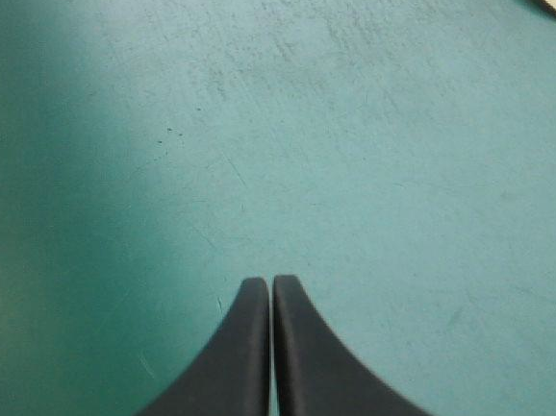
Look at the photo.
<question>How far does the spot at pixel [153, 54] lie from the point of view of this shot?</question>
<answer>About 15.8 inches</answer>
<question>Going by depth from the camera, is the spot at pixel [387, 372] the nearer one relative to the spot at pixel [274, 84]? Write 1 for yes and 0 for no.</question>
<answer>1</answer>
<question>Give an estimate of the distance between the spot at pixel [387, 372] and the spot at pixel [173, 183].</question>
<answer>About 7.4 inches</answer>
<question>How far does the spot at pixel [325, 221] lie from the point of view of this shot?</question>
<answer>About 12.8 inches</answer>
